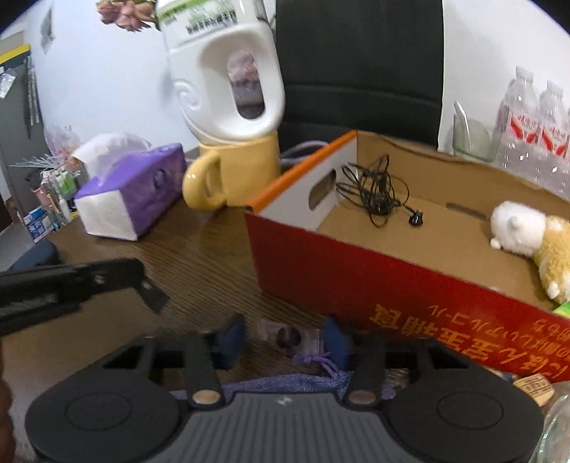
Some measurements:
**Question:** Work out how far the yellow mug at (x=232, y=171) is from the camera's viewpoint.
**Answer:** That's 10.7 inches.

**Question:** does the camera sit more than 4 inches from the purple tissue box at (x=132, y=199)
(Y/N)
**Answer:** Y

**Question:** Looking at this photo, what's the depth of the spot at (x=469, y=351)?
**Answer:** It's roughly 4.9 inches from the lens.

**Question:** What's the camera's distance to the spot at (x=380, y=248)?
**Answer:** About 9.1 inches.

